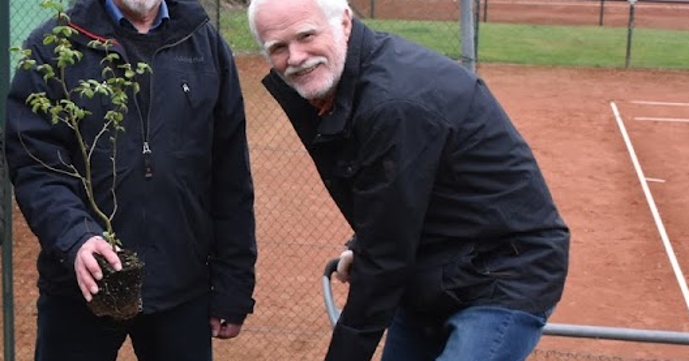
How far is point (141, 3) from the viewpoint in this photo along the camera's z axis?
399 cm

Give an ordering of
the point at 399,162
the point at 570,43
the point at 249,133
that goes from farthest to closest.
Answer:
the point at 570,43 > the point at 249,133 > the point at 399,162

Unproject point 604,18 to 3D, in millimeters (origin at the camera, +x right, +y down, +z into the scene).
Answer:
(5556, -3482, 32102)

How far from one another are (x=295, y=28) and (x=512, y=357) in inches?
38.3

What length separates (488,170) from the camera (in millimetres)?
3625

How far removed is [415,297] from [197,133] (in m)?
0.80

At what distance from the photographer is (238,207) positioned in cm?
417

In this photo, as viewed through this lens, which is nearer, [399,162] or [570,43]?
[399,162]

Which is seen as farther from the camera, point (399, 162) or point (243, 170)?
point (243, 170)

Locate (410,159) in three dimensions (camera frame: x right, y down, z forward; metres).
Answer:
(0.15, -0.05, 3.49)

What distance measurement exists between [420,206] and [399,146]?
16 cm

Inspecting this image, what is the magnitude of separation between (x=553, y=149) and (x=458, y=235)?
1414cm

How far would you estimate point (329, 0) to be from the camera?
139 inches

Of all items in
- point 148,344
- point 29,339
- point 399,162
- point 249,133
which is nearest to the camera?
point 399,162

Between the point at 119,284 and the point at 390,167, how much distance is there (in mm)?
838

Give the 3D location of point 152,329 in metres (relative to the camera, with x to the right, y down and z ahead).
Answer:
(-0.55, 0.42, 4.11)

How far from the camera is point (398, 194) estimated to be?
3495 mm

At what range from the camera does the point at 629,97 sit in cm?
2136

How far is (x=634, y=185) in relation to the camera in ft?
51.8

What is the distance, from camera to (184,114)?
4.02m

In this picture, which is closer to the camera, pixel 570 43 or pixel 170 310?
pixel 170 310

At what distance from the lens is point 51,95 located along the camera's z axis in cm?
400

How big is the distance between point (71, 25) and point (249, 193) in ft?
2.32
